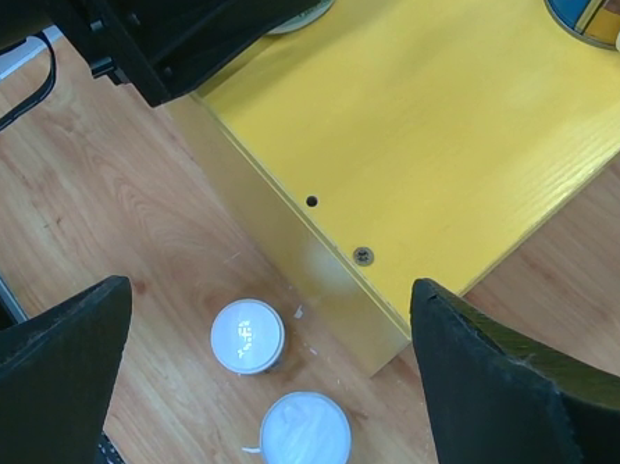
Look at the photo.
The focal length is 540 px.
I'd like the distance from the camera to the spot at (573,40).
From the viewpoint of this photo, the spot at (573,40) is 9.7 in away.
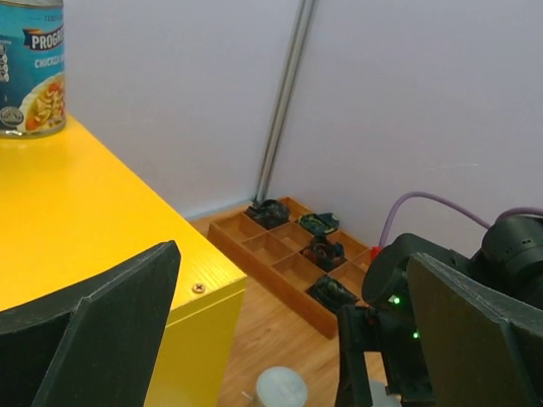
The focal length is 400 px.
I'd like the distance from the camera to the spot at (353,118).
From the viewpoint of this photo, the spot at (353,118) is 34.2 in away.
